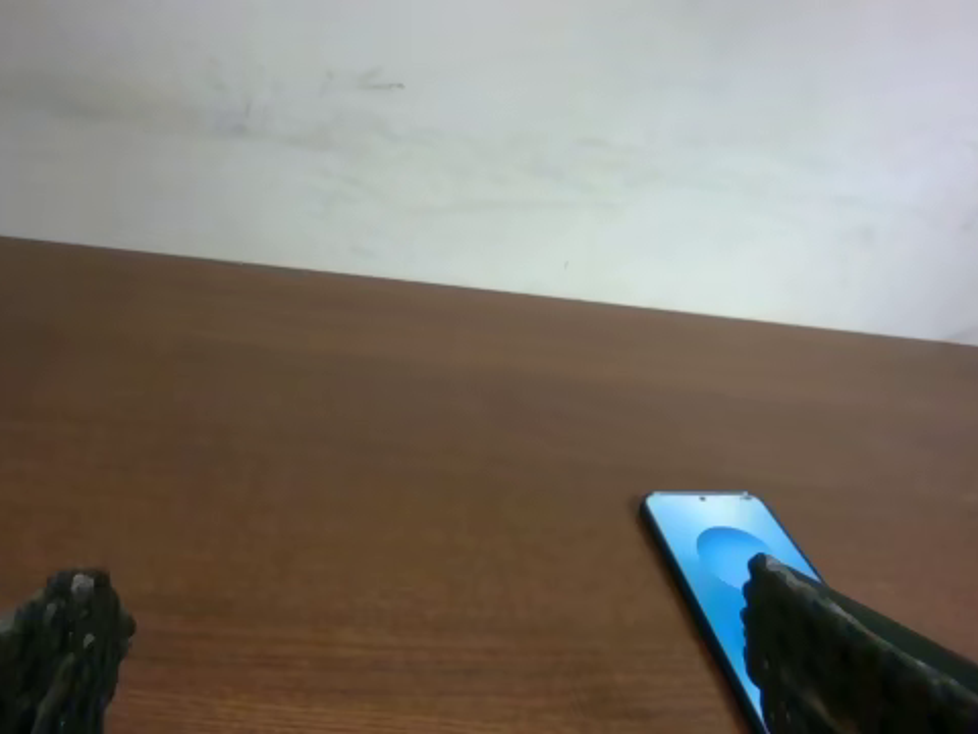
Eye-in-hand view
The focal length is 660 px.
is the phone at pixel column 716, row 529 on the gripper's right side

Yes.

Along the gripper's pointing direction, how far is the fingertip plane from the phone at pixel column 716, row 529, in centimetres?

21.6 cm.

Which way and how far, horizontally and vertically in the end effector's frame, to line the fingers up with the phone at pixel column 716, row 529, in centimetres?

15.2 cm right and 16.6 cm down.

